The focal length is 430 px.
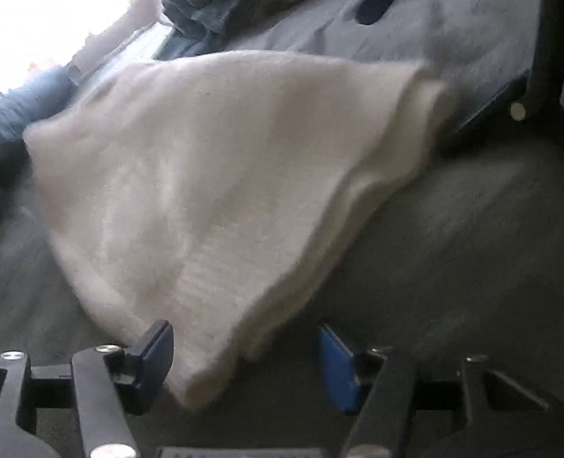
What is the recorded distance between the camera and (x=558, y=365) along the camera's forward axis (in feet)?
0.36

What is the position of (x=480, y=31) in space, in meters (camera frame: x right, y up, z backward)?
(0.128, 0.123, -0.232)

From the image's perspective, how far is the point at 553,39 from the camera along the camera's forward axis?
123 millimetres

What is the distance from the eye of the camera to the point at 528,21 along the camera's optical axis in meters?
0.21

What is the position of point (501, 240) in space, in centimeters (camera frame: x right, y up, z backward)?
(8.3, -0.4, -14.8)

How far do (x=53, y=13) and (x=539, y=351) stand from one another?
2.94 meters

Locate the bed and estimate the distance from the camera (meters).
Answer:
[528, 237], 0.142 meters

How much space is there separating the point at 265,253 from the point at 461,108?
0.12 m

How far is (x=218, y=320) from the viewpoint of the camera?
6.98 inches

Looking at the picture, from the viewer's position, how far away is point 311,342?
0.17 m

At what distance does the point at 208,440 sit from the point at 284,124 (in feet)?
0.54

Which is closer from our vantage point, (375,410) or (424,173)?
(375,410)

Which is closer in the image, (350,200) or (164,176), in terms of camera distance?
(350,200)

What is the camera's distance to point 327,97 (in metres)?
0.23

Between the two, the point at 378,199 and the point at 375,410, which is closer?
the point at 375,410

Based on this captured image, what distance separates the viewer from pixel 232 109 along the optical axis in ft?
0.88

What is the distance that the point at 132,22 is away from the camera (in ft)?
6.67

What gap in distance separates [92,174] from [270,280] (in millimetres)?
248

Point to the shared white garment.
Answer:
(214, 192)
